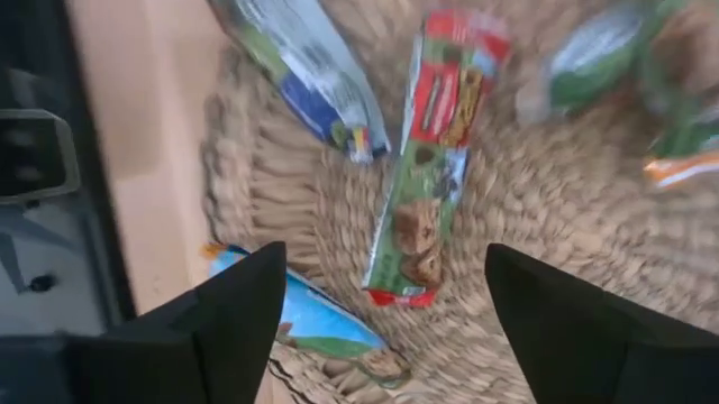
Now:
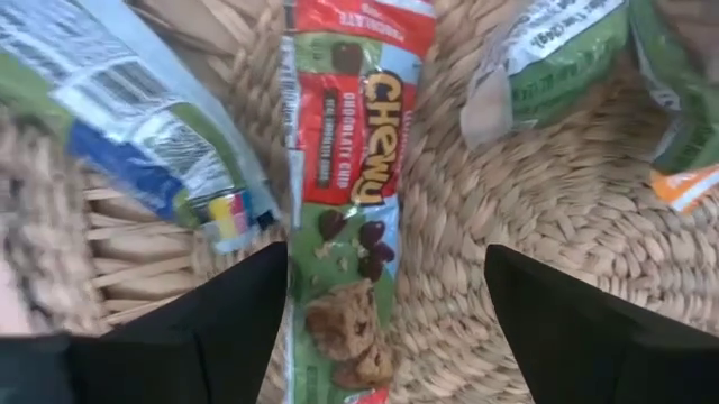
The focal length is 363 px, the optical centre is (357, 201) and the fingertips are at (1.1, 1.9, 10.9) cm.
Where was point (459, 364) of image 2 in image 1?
[486, 290]
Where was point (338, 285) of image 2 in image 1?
[419, 198]
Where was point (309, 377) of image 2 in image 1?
[384, 263]
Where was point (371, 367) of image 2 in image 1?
[427, 267]
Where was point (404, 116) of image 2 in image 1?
[481, 97]
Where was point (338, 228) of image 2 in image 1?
[427, 158]
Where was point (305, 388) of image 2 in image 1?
[380, 272]
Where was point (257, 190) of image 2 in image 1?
[379, 130]
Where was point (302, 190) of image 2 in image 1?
[409, 132]
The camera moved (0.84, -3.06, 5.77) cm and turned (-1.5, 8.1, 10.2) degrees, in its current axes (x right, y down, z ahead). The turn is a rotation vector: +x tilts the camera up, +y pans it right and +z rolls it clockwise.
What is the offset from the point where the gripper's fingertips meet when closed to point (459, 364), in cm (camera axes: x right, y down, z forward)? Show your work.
Match in image 1: (486, 290)
Lens distortion: small
Without the rotation = (486, 290) rotated by (1.5, -8.1, -10.2) degrees = (442, 258)
Parallax in y = 258 - 364 = -106 px
Pixels from centre = 258 - 201 = 57 px
Depth = (focal length * move down - pixels from centre * move ahead) / parallax = (363 * (-3.06) - 57 * 5.77) / (-106) = (-1110.78 - 328.89) / (-106) = -1439.67 / (-106) = 13.6 cm
Right of the camera = (x - centre x) * depth / focal length = (459 - 357) * 13.6 / 363 = 3.8 cm
Down from the camera = (y - centre y) * depth / focal length = (364 - 201) * 13.6 / 363 = 6.1 cm
Offset = (right, down, depth) - fingertips = (3.8, 6.1, 13.6) - (1.1, 1.9, 10.9) = (2.7, 4.2, 2.7) cm
Would closing now pinch that exact spot? no
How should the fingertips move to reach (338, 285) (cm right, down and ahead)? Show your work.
Match in image 1: (419, 198)
Lens distortion: small
Without the rotation = (419, 198) rotated by (1.5, -8.1, -10.2) degrees = (365, 182)
Parallax in y = 182 - 285 = -103 px
Pixels from centre = 182 - 201 = -19 px
Depth = (focal length * move down - pixels from centre * move ahead) / parallax = (363 * (-3.06) - (-19) * 5.77) / (-103) = (-1110.78 - (-109.63)) / (-103) = -1001.15 / (-103) = 9.7 cm
Right of the camera = (x - centre x) * depth / focal length = (338 - 357) * 9.7 / 363 = -0.5 cm
Down from the camera = (y - centre y) * depth / focal length = (285 - 201) * 9.7 / 363 = 2.2 cm
Offset = (right, down, depth) - fingertips = (-0.5, 2.2, 9.7) - (1.1, 1.9, 10.9) = (-1.6, 0.3, -1.2) cm
Would closing now pinch that exact spot? yes
